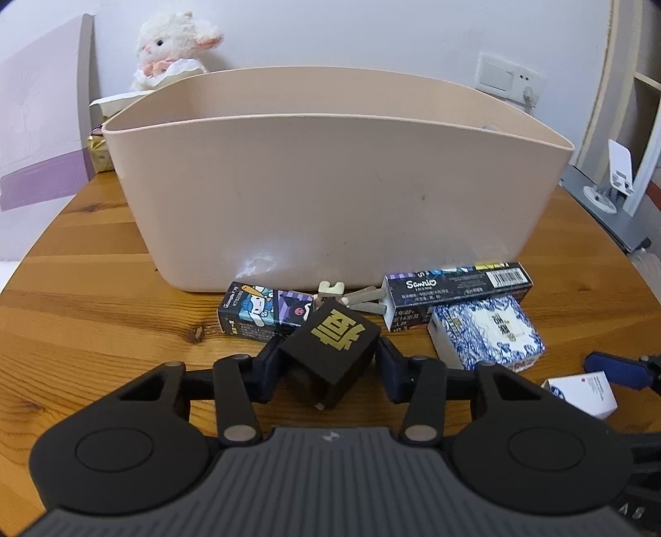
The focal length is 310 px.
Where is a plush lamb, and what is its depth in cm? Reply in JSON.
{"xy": [174, 46], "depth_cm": 33.7}
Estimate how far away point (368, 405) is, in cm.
14.8
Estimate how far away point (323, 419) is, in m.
0.141
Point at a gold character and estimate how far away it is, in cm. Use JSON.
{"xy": [336, 331], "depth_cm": 13.8}
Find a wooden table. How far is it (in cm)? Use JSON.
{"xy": [103, 331], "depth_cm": 16.5}
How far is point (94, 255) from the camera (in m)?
0.218
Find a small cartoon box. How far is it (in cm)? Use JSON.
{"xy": [265, 312], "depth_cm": 16.0}
